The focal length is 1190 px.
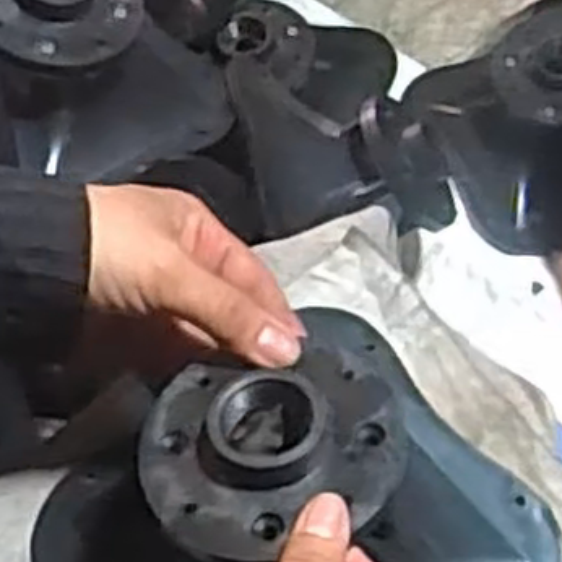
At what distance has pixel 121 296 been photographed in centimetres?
43.3

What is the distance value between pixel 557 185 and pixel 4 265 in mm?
543

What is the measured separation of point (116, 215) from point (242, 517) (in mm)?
119

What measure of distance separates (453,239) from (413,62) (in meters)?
0.17

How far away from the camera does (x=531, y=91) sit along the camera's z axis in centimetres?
83.9

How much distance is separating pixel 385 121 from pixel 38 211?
0.39m

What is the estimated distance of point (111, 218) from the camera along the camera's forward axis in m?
0.44

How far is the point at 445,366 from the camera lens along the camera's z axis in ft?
1.80

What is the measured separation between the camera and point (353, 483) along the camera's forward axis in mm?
421

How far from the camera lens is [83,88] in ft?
2.19

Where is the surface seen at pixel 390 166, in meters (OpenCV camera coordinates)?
(0.071, -0.073, 0.761)

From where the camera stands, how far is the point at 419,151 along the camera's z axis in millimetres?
762

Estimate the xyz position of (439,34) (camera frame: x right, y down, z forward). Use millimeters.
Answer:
(129, -200, 965)

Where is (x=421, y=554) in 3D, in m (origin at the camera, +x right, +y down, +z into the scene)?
(0.060, 0.118, 0.502)

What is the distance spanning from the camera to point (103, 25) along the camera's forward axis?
68.0 cm

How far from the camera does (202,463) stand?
433 mm
